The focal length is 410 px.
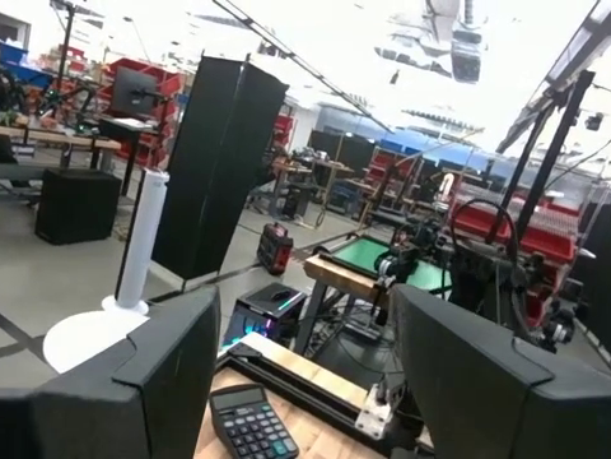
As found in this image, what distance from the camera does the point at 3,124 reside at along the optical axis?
2959mm

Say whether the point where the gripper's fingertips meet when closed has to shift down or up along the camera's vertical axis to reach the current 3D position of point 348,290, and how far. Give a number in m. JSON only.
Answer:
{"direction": "down", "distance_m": 0.259}

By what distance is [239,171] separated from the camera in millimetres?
3364

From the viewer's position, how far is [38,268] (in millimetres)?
2890

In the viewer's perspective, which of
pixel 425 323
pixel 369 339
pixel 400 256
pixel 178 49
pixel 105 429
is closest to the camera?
pixel 105 429

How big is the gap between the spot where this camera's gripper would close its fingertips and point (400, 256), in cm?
178.6

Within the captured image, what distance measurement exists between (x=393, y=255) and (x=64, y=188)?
278.6 cm

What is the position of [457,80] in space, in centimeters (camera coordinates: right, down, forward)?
(190.9, -187.2, 535.6)

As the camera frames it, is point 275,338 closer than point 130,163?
Yes

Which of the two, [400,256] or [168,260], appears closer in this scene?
[400,256]

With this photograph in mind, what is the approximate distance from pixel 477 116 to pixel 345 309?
3794 mm

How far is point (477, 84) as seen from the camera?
529.2 centimetres

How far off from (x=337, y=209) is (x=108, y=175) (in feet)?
10.690

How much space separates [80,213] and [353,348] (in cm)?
258.7

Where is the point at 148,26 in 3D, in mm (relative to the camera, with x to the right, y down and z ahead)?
(-2148, -2773, 5466)

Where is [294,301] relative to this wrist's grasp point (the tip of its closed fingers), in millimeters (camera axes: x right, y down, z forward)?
(-61, 354, 2035)

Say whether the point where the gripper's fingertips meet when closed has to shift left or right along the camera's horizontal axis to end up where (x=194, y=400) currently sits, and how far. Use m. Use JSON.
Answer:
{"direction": "left", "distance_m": 0.024}

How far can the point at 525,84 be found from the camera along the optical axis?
16.296 feet

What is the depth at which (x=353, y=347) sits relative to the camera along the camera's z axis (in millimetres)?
2550

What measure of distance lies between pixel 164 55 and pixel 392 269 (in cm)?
511.4

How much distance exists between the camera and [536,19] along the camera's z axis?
3958 millimetres

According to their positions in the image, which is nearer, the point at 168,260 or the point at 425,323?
the point at 425,323

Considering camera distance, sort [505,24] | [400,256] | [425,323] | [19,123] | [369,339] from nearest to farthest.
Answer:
[425,323] → [400,256] → [369,339] → [19,123] → [505,24]

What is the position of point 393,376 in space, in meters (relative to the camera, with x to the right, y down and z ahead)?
(0.202, 0.339, 0.963)

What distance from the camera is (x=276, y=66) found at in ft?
19.070

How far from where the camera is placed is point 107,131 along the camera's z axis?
437.7 centimetres

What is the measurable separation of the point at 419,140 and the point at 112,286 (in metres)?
4.245
